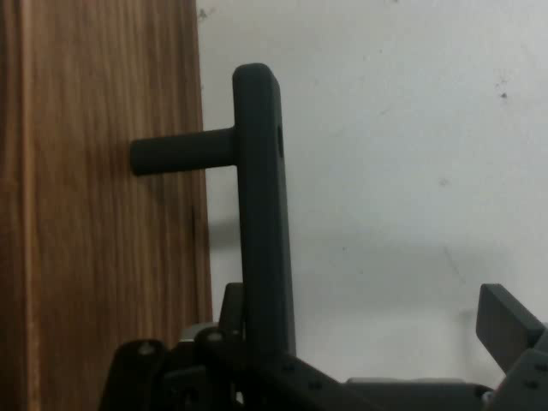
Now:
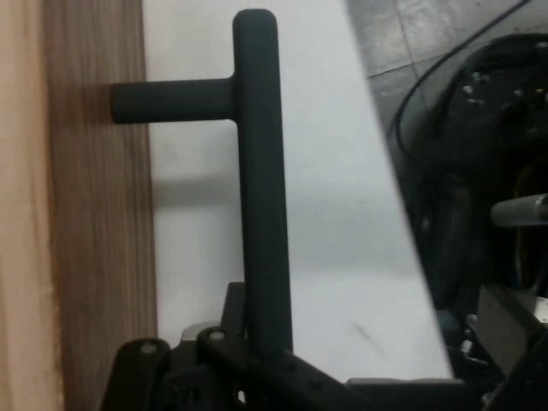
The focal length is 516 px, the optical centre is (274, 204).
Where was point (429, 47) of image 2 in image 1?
out of view
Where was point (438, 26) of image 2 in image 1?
out of view
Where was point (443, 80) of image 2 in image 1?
out of view
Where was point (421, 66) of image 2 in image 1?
out of view
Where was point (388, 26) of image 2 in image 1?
out of view
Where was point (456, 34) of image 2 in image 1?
out of view
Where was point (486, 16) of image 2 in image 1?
out of view
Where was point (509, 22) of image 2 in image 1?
out of view
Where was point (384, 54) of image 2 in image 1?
out of view
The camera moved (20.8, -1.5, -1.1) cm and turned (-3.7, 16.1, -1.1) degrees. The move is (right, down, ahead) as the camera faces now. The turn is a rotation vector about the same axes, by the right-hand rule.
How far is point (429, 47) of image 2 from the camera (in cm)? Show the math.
Same point in image 1: out of view, so can't triangulate
Depth ≈ 101.6 cm
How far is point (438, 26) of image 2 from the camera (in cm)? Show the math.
Same point in image 1: out of view, so can't triangulate
Depth ≈ 101.8 cm
